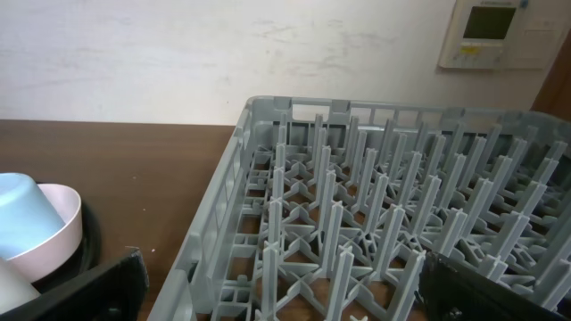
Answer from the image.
Q: If the robot turned its wrist camera as little as possible so that the light blue cup ended up dead centre, would it turn left or right?
A: left
Q: Suppose the right side of the image were blacked out. Would the light blue cup be hidden?
A: no
